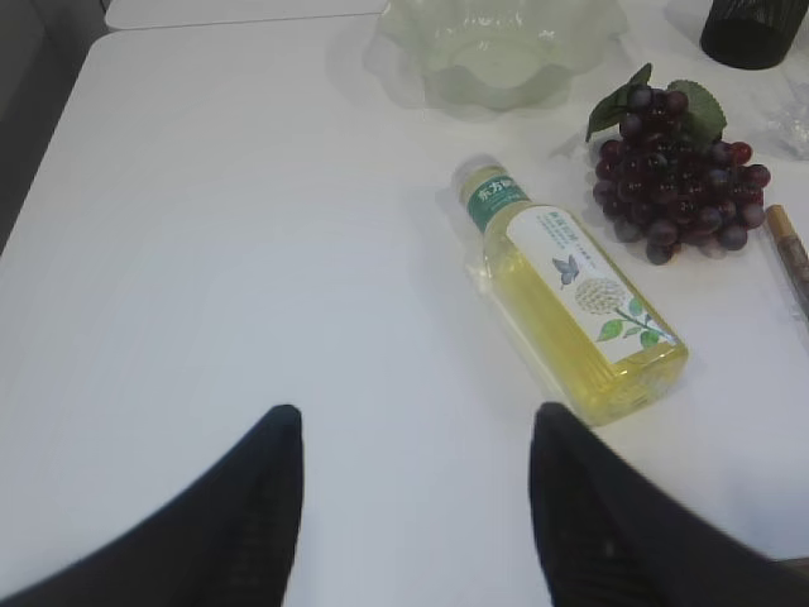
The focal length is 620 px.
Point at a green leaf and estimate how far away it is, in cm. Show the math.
Location: (703, 123)
Endpoints: (687, 81), (712, 140)
Apparent size = √((712 − 687)² + (140 − 81)²) = 64 px
Actual size ≈ 5.0 cm
Depth = focal length × actual size ÷ apparent size = 620 × 5.0 ÷ 64 = 48.4 cm
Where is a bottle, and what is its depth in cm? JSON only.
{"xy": [613, 354], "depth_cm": 33.4}
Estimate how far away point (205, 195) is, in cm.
50.6
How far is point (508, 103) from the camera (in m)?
0.54
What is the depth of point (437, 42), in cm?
60.7
